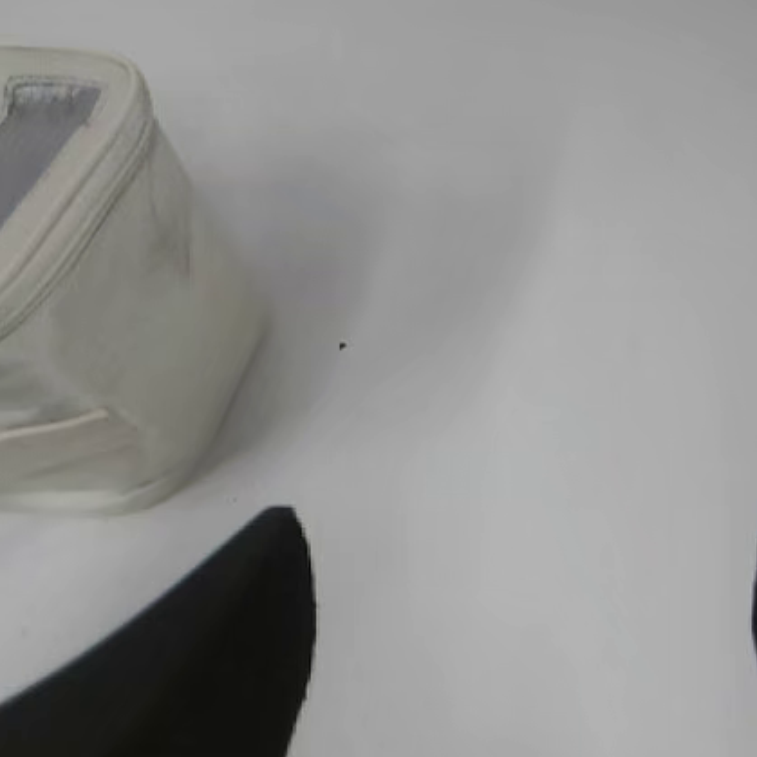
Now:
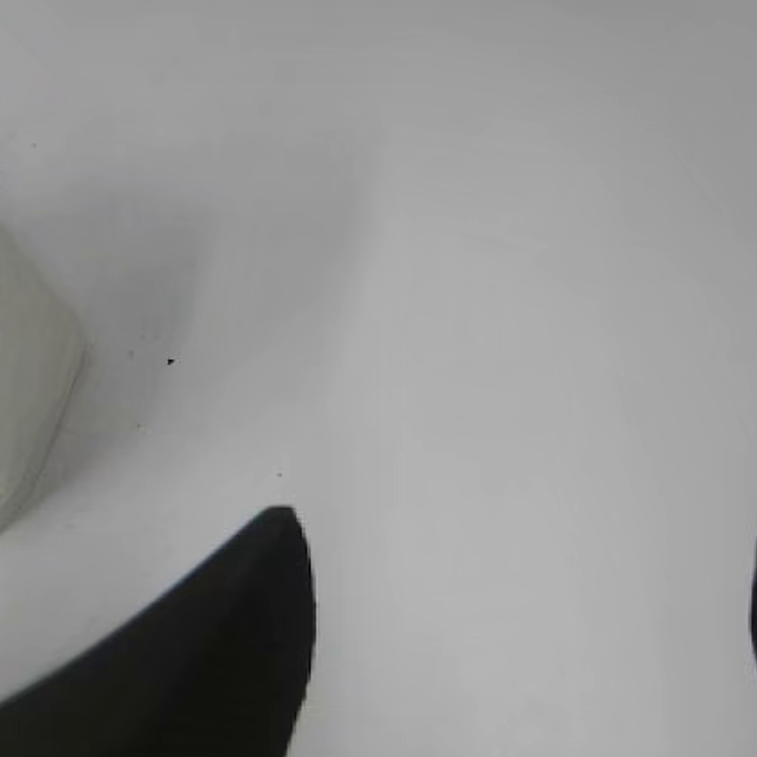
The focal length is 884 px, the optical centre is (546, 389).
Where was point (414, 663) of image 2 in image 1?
[547, 697]
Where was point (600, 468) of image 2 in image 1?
out of view
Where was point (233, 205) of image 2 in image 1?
[415, 189]
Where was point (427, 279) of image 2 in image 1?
[598, 288]
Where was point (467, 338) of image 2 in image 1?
[633, 358]
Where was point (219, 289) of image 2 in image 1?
[393, 277]
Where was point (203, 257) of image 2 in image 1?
[381, 241]
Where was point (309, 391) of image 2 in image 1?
[470, 393]
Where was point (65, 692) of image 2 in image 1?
on the gripper
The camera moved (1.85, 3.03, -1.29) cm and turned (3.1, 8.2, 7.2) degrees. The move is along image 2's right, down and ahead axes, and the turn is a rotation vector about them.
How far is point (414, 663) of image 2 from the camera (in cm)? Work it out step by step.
Same point in image 1: (547, 697)
Lens distortion: small
With the camera's turn undone = (547, 697) rotated by (-3.1, -8.2, -7.2) degrees = (462, 759)
Shift in y = 759 - 663 = 96 px
Pixels from centre = 759 - 389 = 370 px
Depth = (focal length × move down - pixels from centre × move ahead) / shift = (884 × 3.03 - 370 × (-1.29)) / 96 = (2678.52 - (-477.3)) / 96 = 3155.82 / 96 = 32.9 cm
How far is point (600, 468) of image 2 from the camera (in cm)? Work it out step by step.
Same point in image 1: out of view, so can't triangulate
Depth ≈ 37.6 cm
